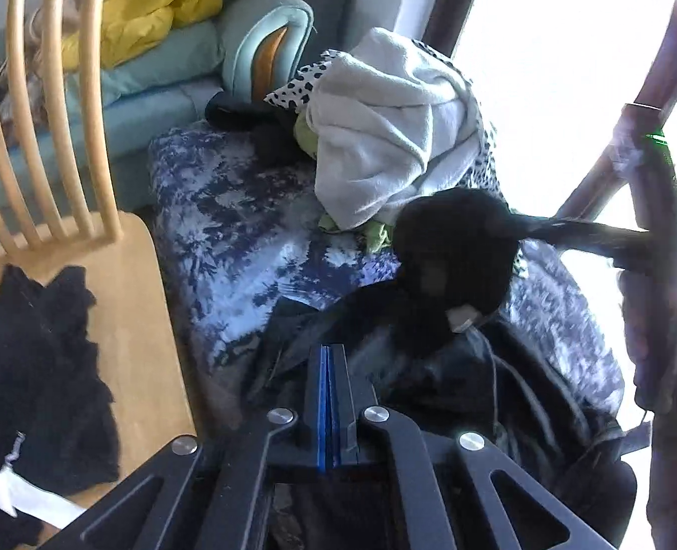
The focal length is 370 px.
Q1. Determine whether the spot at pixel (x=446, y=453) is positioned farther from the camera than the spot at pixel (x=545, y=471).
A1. no

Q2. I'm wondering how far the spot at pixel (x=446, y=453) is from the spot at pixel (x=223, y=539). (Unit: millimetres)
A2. approx. 49 millimeters

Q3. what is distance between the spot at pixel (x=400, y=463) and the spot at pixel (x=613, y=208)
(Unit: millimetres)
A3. approx. 755 millimeters

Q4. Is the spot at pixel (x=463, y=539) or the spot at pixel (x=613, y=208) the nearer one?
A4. the spot at pixel (x=463, y=539)

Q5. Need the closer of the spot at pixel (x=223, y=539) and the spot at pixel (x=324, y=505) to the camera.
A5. the spot at pixel (x=223, y=539)

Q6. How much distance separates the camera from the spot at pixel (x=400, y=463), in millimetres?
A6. approx. 59 millimeters

